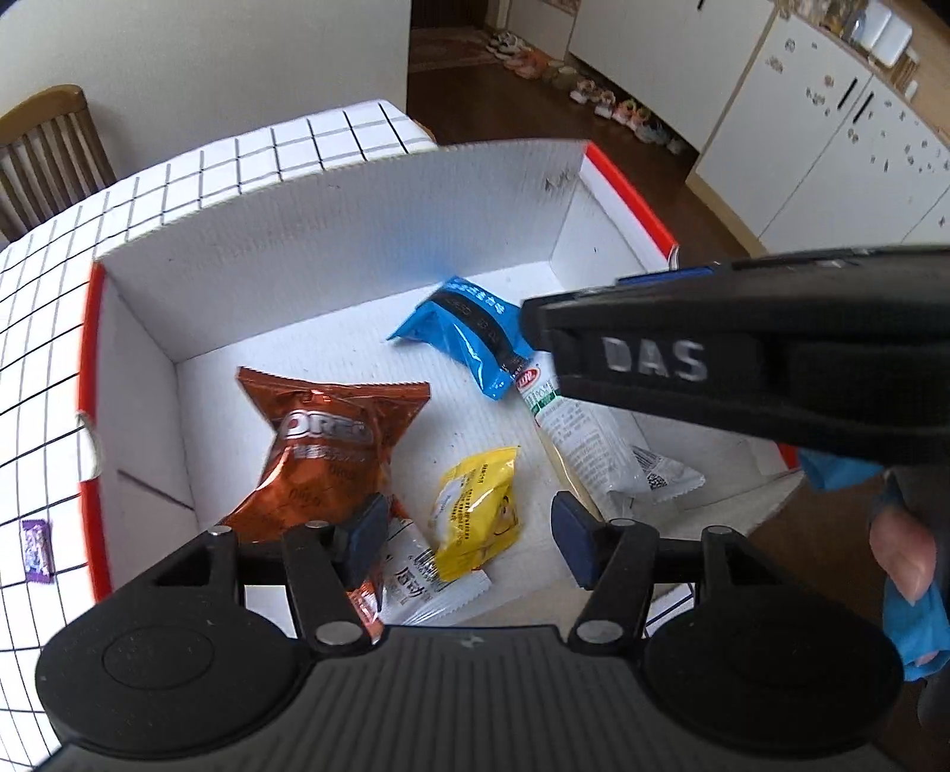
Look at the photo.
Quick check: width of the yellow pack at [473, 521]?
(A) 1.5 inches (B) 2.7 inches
A
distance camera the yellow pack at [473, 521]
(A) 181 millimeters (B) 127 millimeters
A
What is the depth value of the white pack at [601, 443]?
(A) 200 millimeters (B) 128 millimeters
A
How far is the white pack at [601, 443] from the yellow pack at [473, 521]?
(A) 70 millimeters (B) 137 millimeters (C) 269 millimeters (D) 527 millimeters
A
